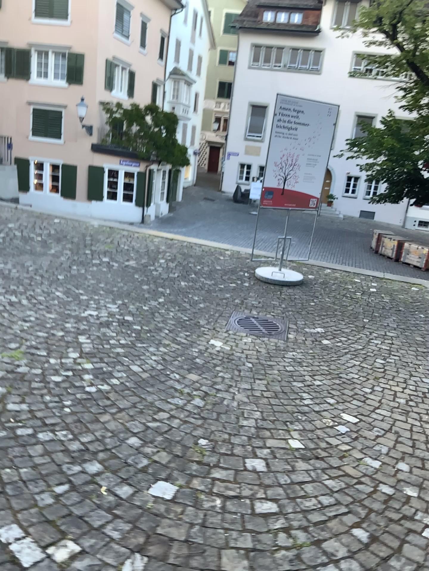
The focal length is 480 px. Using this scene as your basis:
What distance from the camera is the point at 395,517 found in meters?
1.99

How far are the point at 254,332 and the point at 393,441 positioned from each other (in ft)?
5.97

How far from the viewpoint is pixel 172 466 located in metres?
2.15

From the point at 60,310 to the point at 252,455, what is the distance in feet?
7.80

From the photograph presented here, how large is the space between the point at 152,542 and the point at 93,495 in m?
0.32

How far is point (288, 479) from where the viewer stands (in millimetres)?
2156

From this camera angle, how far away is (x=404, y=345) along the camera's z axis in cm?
435

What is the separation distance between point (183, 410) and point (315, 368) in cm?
133

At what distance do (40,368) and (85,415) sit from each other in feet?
2.04

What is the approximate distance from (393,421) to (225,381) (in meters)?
1.05

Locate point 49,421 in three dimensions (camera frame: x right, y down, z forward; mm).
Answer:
(-802, 695, 2344)

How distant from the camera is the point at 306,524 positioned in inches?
74.1

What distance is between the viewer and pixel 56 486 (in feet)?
6.20

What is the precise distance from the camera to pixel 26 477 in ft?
6.28

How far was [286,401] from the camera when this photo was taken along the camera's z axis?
117 inches

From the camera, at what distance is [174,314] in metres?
4.45

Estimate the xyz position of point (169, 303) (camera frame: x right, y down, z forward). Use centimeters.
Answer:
(-43, 24, 476)

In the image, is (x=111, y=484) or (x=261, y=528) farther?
(x=111, y=484)

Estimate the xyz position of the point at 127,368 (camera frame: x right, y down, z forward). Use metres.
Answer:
(-0.56, 0.58, 3.12)
